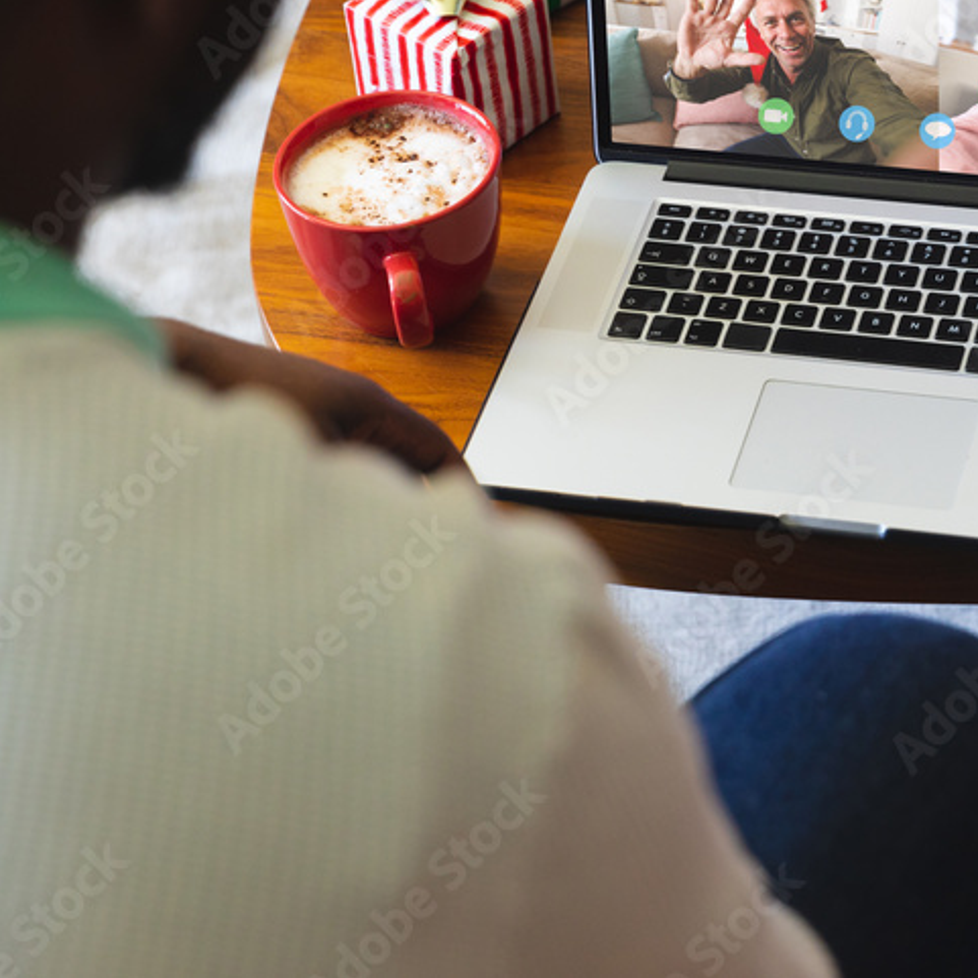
- Any idea how far the laptop at pixel (922, 139) is from the laptop keyboard at pixel (911, 295) in feet?
= 0.3
